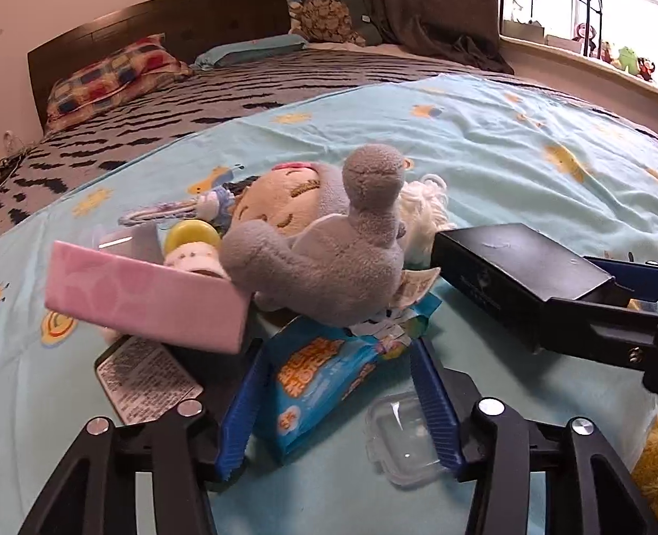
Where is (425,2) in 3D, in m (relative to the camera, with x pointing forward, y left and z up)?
(0.949, -0.374, 1.062)

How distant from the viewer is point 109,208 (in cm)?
28.6

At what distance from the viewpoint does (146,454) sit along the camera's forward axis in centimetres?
6.1

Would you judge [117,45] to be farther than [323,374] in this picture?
Yes

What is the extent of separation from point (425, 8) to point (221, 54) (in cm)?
89.3

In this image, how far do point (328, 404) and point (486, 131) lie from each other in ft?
1.11

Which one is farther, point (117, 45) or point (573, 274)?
point (117, 45)

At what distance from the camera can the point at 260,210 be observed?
0.452ft

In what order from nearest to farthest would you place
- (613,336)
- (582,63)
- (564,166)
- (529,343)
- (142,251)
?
(613,336) → (529,343) → (142,251) → (564,166) → (582,63)

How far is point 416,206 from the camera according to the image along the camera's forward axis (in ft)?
0.51

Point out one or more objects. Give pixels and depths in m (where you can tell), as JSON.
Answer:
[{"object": "small clear plastic lid", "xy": [403, 438]}, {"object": "grey plush toy", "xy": [337, 260], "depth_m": 0.100}, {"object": "printed label", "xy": [146, 383], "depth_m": 0.109}, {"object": "pink box", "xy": [146, 302], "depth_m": 0.092}]

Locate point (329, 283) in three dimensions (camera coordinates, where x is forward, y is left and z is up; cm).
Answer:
(9.9, 0.0, -0.5)

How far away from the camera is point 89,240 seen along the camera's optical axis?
0.804 ft

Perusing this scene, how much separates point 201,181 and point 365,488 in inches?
11.37

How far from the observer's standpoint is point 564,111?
432 millimetres

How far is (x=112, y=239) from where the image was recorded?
6.55 inches

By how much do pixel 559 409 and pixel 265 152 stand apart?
32.8cm

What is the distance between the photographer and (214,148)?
360mm
